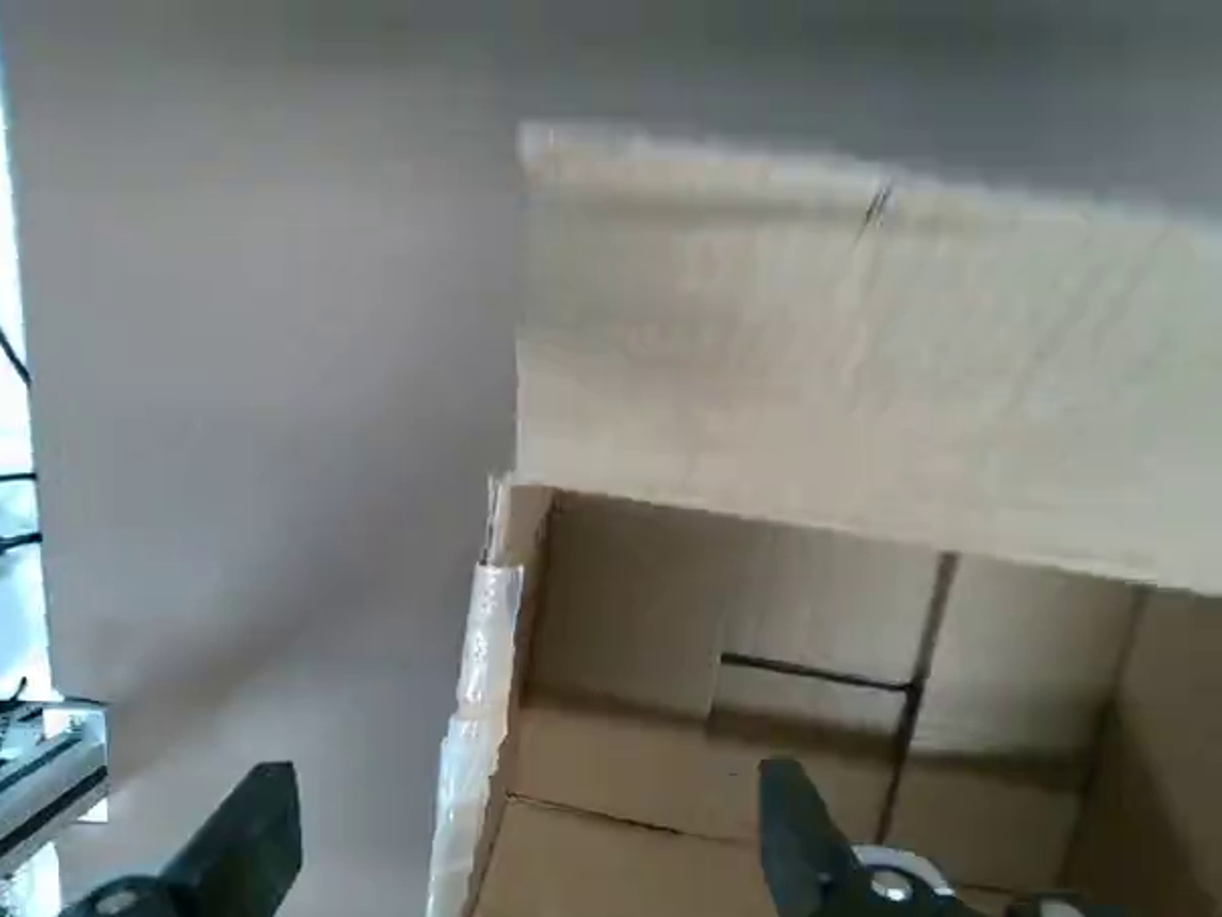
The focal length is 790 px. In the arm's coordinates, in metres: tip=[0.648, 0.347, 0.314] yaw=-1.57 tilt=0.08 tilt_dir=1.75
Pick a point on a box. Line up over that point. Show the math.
Box: pixel (855, 495)
Going straight down, the gripper lands at: (607, 513)
Offset right in the picture ≈ 0.080 m
Offset up in the picture ≈ 0.044 m
Picture right, in the arm's axes = (cos(yaw), sin(yaw)) = (cos(-1.57), sin(-1.57)) = (0.001, -1.000)
Picture up, in the arm's axes = (-sin(yaw), cos(yaw)) = (1.000, 0.001)
Move = offset right × picture right + offset up × picture up = 0.080 × (0.001, -1.000) + 0.044 × (1.000, 0.001) = (0.044, -0.080) m
Target = tip + move = (0.648, 0.347) + (0.044, -0.080) = (0.692, 0.267) m
Distance to move = √(0.044² + (-0.080)²) = 0.091 m
Already lined up (within 0.02 m)? 0.091 ≥ 0.02, so no
